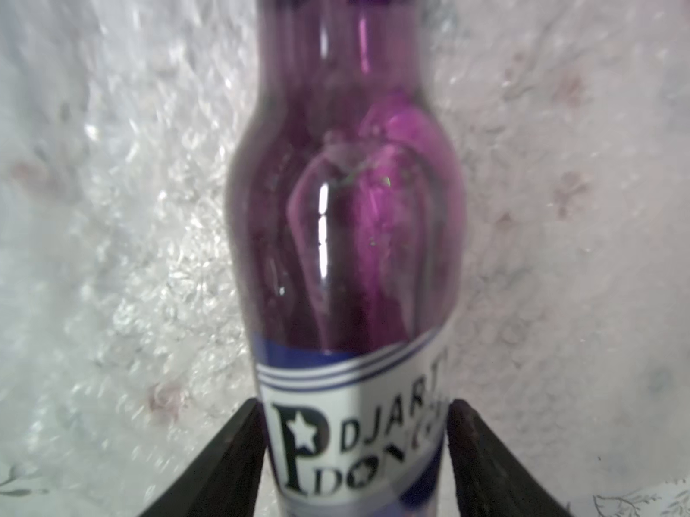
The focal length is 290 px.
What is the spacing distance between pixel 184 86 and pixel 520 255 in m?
0.129

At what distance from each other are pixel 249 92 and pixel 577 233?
13.3cm

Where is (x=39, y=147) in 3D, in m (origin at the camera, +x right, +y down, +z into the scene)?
(-0.084, -0.028, 0.083)

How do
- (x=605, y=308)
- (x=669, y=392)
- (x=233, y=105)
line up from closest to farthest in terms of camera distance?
1. (x=233, y=105)
2. (x=605, y=308)
3. (x=669, y=392)

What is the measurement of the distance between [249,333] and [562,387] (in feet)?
0.502

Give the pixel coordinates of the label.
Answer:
(349, 393)

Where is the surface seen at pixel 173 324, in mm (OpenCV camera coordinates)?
(-60, 21, 104)

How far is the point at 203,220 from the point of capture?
9.4cm

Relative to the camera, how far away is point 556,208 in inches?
4.35

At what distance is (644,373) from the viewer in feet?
0.488

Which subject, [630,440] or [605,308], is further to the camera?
[630,440]

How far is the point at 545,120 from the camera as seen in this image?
0.099m

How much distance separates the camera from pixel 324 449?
0.066 meters

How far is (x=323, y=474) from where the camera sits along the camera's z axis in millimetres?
67

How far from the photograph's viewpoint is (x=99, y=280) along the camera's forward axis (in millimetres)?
96

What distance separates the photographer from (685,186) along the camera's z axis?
117mm

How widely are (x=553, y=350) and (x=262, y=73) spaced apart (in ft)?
0.526

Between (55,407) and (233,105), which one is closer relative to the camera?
(233,105)
